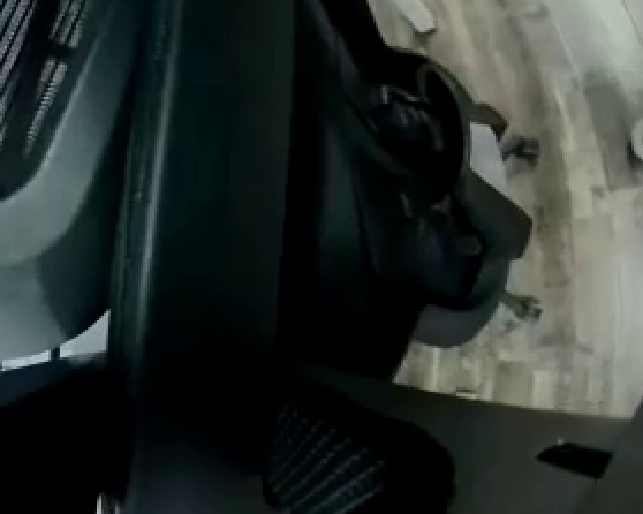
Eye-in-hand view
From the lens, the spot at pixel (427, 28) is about 1058 mm away.
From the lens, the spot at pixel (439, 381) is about 1045 mm away.
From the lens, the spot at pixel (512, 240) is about 547 mm away.
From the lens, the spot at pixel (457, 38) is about 1009 mm away.
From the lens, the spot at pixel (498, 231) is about 505 mm away.
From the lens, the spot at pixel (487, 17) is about 941 mm away.
